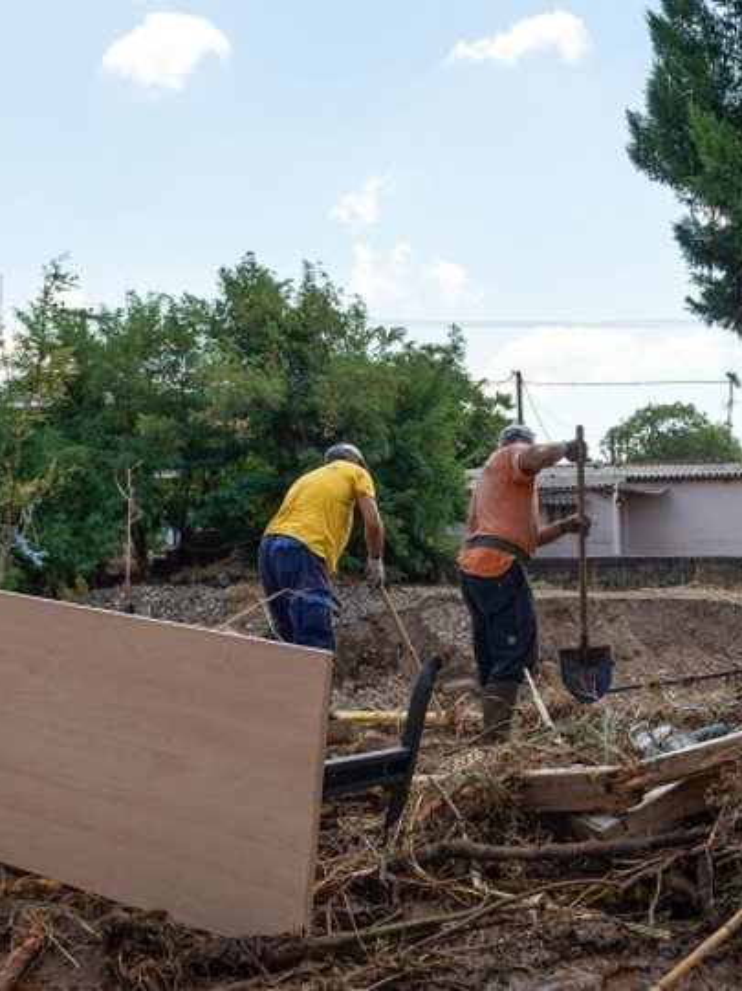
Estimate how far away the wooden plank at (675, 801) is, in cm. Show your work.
Opposite edges: (622, 821), (711, 787)
Real size ≈ 32.7 cm
Size in the image = √((711 − 622)² + (821 − 787)²) = 95 px
Focal length ≈ 1180 px
Distance from the camera = focal length × real size / size in the image = 1180 × 32.7 / 95 = 406.2 cm
